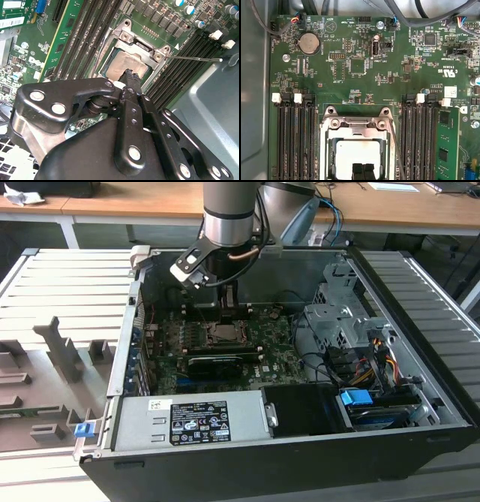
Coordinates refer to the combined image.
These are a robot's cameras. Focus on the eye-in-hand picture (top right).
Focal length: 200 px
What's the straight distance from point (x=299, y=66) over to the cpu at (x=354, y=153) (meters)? 0.102 m
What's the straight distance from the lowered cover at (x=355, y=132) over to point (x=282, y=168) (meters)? 0.083 m
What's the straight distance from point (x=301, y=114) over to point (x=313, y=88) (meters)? 0.028 m
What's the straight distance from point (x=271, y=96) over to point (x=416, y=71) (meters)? 0.148 m
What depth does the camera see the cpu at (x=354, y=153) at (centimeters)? 18.8 cm
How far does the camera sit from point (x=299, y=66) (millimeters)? 196 mm
